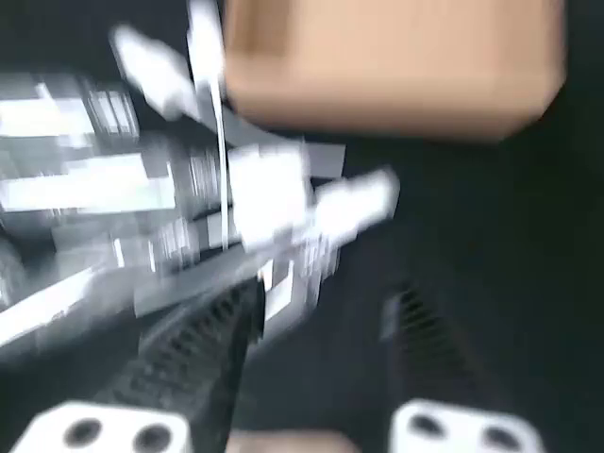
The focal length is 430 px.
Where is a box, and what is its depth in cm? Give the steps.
Position in the image: (388, 61)
Edge pixels: (224, 70), (564, 70)
Size in the image = 564 - 224 = 340 px
Physical size ≈ 18.2 cm
Depth = focal length · physical size / size in the image = 430 · 18.2 / 340 = 23.0 cm
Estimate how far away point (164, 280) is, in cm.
24.3
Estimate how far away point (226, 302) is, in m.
0.12
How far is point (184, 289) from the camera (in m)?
0.24
